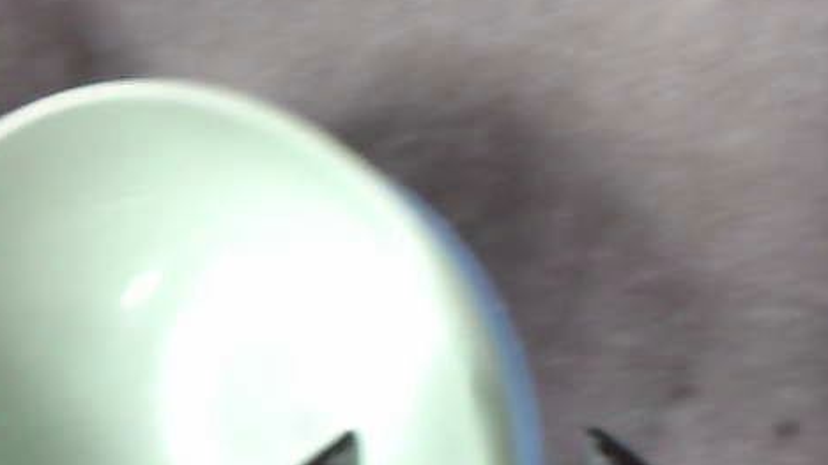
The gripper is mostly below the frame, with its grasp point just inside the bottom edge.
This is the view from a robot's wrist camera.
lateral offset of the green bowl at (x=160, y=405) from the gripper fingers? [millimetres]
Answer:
left 78 millimetres
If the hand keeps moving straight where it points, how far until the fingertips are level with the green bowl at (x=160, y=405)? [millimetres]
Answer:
roughly 62 millimetres
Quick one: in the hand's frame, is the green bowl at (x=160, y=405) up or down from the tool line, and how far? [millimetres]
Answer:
down 26 millimetres
